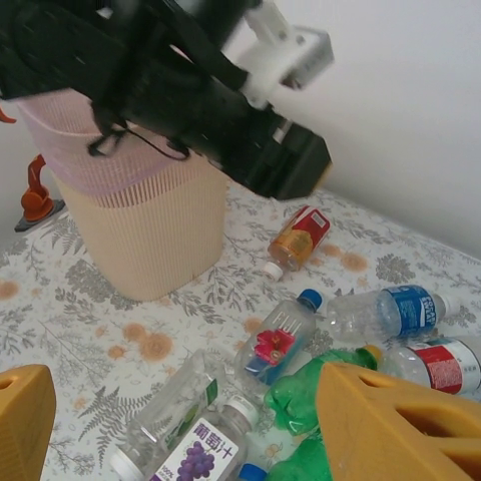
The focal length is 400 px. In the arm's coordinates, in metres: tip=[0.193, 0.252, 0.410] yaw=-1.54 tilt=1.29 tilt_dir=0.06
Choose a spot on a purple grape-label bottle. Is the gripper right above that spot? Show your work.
Purple grape-label bottle: pixel (207, 451)
Spot straight below the gripper: below the image
Error right in the image: about -0.008 m
Error up in the image: about 0.108 m
Image right, in the arm's axes = (cos(yaw), sin(yaw)) = (cos(-1.54), sin(-1.54)) = (0.031, -1.000)
Image up, in the arm's axes = (-sin(yaw), cos(yaw)) = (1.000, 0.031)
Move = error right * image right + error up * image up = -0.008 * (0.031, -1.000) + 0.108 * (1.000, 0.031) = (0.108, 0.011) m
New position = tip + move = (0.193, 0.252) + (0.108, 0.011) = (0.301, 0.263) m
Length of the move = sqrt(0.108^2 + 0.011^2) = 0.109 m
Lined up (within 0.02 m)? 0.109 >= 0.02, so no
